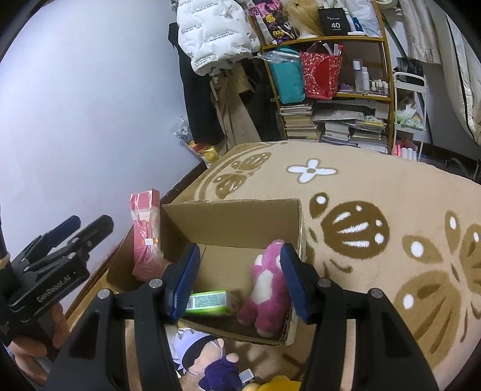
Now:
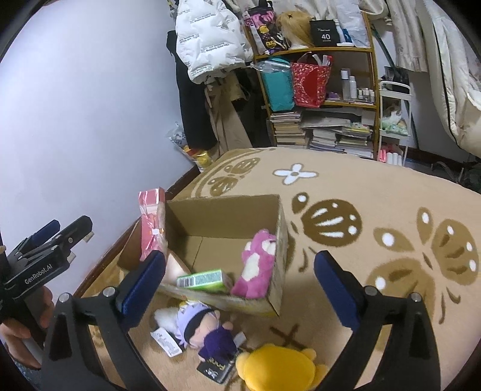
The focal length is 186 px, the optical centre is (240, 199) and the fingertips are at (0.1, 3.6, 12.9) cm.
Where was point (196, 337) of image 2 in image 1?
[195, 367]
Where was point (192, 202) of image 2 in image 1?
[192, 206]
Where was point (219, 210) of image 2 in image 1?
[224, 216]
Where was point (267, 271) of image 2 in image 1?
[283, 295]
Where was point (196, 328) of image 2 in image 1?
[195, 359]
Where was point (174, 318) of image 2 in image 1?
[171, 341]
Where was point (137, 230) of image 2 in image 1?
[128, 240]
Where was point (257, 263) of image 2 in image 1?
[269, 283]
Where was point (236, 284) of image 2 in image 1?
[243, 307]
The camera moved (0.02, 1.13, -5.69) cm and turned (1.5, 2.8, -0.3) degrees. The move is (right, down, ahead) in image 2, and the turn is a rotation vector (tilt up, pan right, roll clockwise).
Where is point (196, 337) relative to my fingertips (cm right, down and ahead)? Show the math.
Match in image 1: (195, 367)
Lens distortion: too large to triangulate
Depth ≈ 18.9 cm
Right of the camera ≈ -5.7 cm
Down from the camera ≈ 18.1 cm
From the fingertips = (right, down, depth) - fingertips = (-5.7, 18.1, 18.9) - (0.1, 3.6, 12.9) = (-5.8, 14.5, 6.0) cm
Between the fingers? no
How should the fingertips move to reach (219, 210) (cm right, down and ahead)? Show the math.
Match in image 1: (224, 216)
Lens distortion: small
Without the rotation = (224, 216) rotated by (-1.5, -2.8, 0.3) degrees = (215, 221)
Shift in y = 221 - 210 = 11 px
Pixels from centre = 221 - 199 = 22 px
Depth = (focal length · move down - pixels from centre · move ahead) / shift = (186 · 1.13 - 22 · (-5.69)) / 11 = (210.18 - (-125.18)) / 11 = 335.36 / 11 = 30.5 cm
Right of the camera = (x - centre x) · depth / focal length = (219 - 240) · 30.5 / 186 = -3.4 cm
Down from the camera = (y - centre y) · depth / focal length = (210 - 199) · 30.5 / 186 = 1.8 cm
From the fingertips = (right, down, depth) - fingertips = (-3.4, 1.8, 30.5) - (0.1, 3.6, 12.9) = (-3.5, -1.8, 17.6) cm
Between the fingers? no
